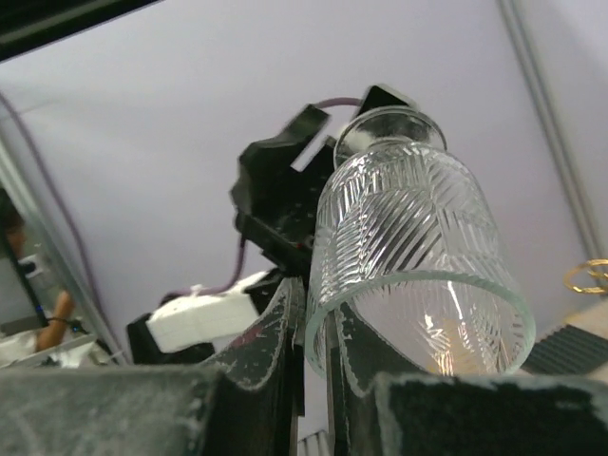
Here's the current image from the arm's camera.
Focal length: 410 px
The spot at x=475, y=360 and the spot at x=304, y=237: distance?
A) 19.1 cm
B) 4.2 cm
C) 40.5 cm
D) 9.0 cm
A)
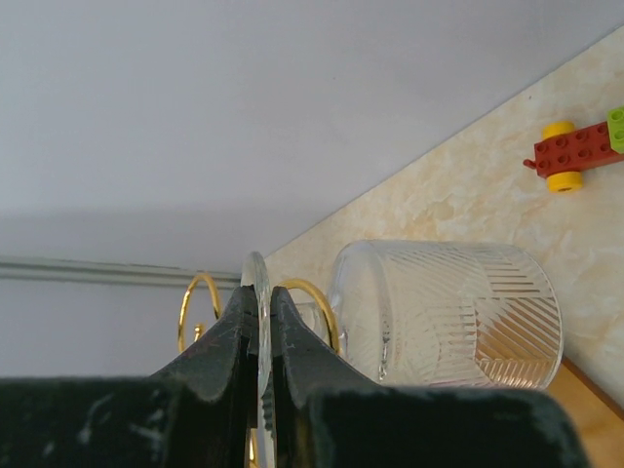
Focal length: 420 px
The spot at x=325, y=123 and the spot at x=29, y=268: distance?
A) 183.5 cm
B) 54.3 cm
C) 122.3 cm
D) 81.5 cm
B)
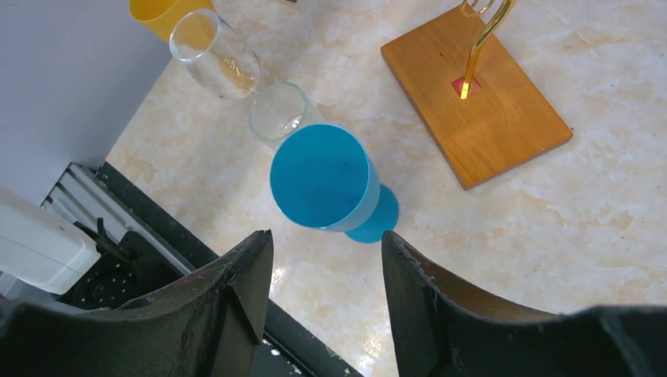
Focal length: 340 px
The spot at x=449, y=75 and the spot at x=445, y=313: distance?
A) 10.4 cm
B) 38.7 cm
C) 20.1 cm
B)
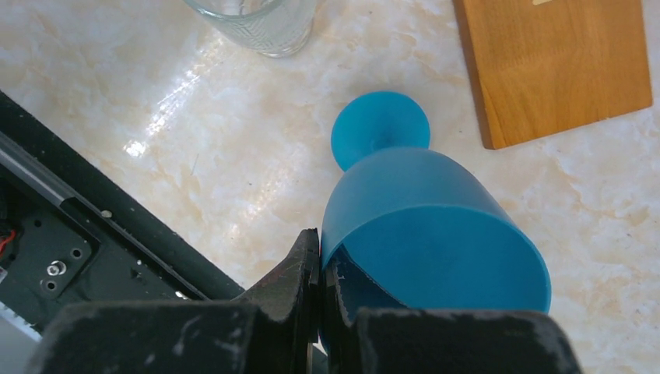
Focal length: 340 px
The spot at x=162, y=298 and the spot at x=348, y=267: distance?
A) 49.5 cm
B) 26.9 cm
B)
